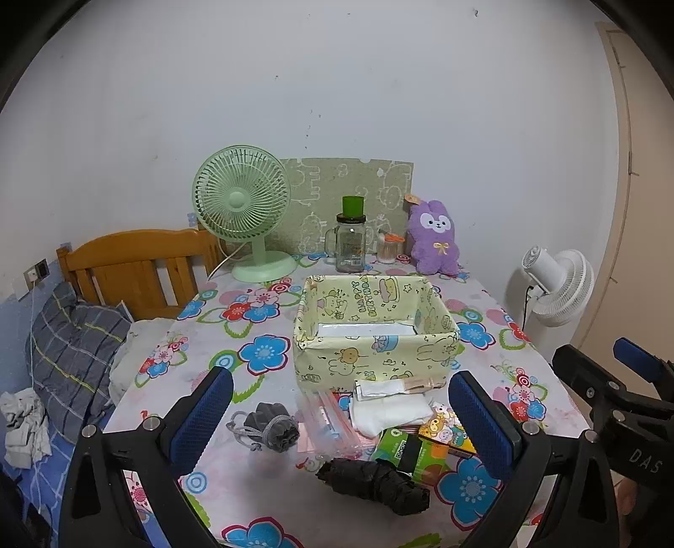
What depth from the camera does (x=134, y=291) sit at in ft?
2.546

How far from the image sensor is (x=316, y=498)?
0.201 meters

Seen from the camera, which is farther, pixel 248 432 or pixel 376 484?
pixel 248 432

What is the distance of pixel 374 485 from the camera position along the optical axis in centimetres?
18.2

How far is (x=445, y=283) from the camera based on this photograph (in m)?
0.610

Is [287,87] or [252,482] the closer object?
[252,482]

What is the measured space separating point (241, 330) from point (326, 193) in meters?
0.455

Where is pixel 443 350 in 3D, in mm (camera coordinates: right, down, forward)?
(124, 67, 289)

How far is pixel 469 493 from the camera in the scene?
0.189 metres

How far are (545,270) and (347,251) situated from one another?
63.0 centimetres

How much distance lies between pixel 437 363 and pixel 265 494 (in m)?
0.253

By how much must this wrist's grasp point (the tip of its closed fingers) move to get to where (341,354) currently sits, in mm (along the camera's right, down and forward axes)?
(2, 31, 151)

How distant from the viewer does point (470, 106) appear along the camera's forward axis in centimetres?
55.4

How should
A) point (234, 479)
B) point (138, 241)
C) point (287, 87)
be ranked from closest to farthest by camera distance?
point (234, 479) < point (287, 87) < point (138, 241)

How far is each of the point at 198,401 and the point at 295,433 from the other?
202 millimetres

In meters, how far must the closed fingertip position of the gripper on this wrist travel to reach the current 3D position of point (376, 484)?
0.145

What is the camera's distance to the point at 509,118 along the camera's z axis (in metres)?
0.559

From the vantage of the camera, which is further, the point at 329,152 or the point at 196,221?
the point at 196,221

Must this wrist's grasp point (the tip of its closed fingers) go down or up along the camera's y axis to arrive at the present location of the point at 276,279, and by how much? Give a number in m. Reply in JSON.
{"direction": "up", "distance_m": 0.072}

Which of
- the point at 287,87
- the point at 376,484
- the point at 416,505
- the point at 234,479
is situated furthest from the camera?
the point at 287,87

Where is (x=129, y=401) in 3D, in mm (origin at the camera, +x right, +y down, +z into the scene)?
(-317, 161, 270)

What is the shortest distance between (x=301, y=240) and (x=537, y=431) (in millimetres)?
754

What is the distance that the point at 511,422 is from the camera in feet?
0.212

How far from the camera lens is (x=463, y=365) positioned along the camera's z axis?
0.364 meters

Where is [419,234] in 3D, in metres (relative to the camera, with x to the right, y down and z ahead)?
(0.212, -0.162, 0.657)

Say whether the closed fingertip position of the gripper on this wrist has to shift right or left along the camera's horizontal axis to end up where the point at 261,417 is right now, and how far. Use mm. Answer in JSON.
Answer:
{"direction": "left", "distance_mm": 86}

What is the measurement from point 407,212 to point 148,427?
30.45 inches
